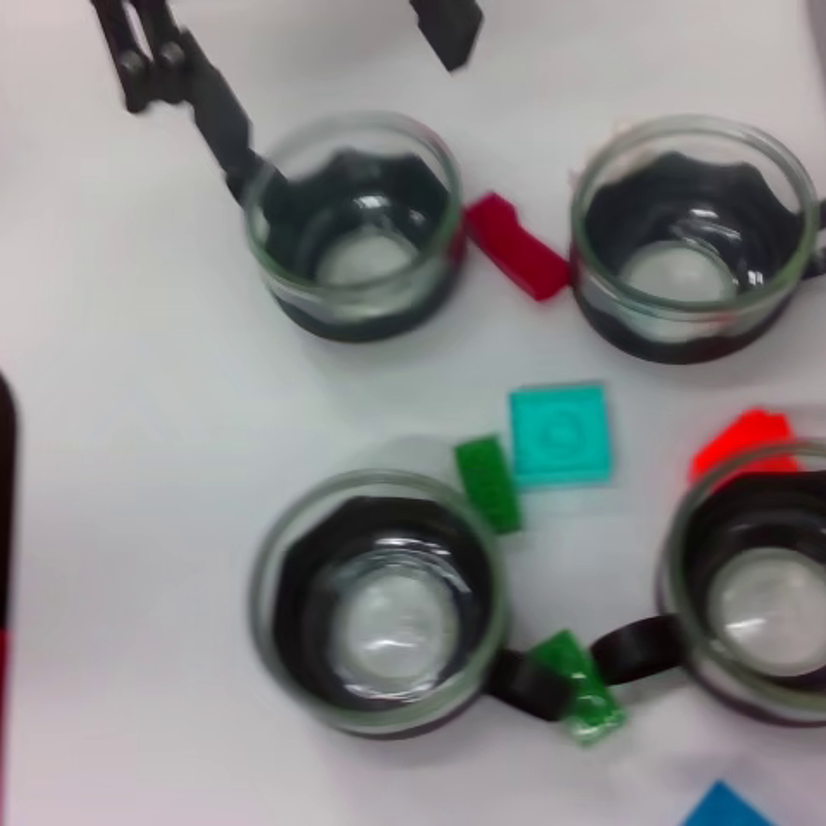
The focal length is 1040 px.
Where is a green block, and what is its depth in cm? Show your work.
Location: (480, 460)
Opposite edges: (475, 441), (503, 531)
Span in pixels = sqrt((503 - 475)^2 + (531 - 441)^2) = 94 px
Real span: about 3.3 cm
Distance from the camera = focal length * real span / span in pixels = 1040 * 3.3 / 94 = 36.5 cm
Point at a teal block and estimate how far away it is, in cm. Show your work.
Location: (560, 422)
Opposite edges: (558, 385), (564, 483)
Span in pixels = sqrt((564 - 558)^2 + (483 - 385)^2) = 98 px
Real span: about 3.6 cm
Distance from the camera = focal length * real span / span in pixels = 1040 * 3.6 / 98 = 38.2 cm
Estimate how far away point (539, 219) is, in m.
0.407
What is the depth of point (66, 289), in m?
0.431
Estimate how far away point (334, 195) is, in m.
0.394
